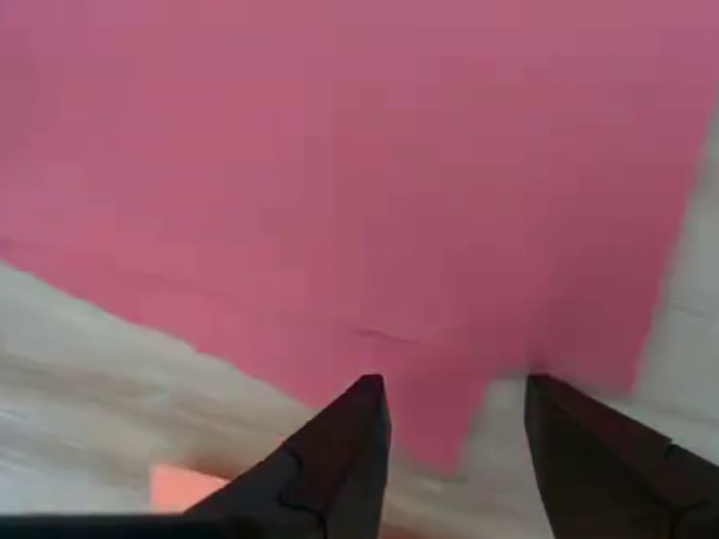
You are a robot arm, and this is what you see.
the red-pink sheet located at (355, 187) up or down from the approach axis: up
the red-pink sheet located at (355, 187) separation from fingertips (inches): 1.9
